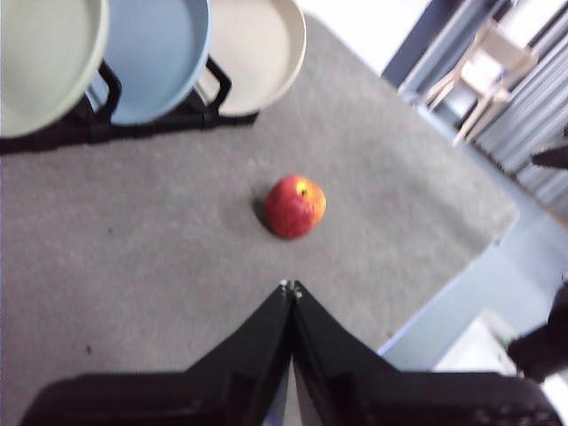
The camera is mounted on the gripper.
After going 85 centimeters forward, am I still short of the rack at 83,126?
Nope
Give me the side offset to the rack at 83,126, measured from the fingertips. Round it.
Left: 23 centimeters
